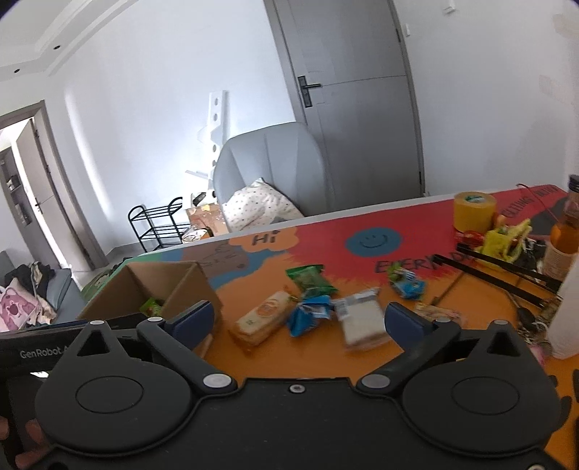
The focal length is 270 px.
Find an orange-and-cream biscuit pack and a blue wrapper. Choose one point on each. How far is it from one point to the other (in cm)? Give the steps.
Orange-and-cream biscuit pack: at (262, 317), depth ≈ 32.1 cm
Blue wrapper: at (308, 316), depth ≈ 30.3 cm
Offset in the image plane ≈ 5.6 cm
Depth offset = 32.1 − 30.3 = 1.8 cm
Distance = √(offset in the image plane² + depth offset²) = √(5.6² + 1.8²) = 5.9 cm
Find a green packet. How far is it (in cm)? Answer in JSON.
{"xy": [311, 280], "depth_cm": 35.5}
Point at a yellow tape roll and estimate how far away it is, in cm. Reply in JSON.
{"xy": [474, 212], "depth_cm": 36.4}
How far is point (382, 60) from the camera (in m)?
1.49
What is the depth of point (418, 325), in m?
0.09
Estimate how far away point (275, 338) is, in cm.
31.9
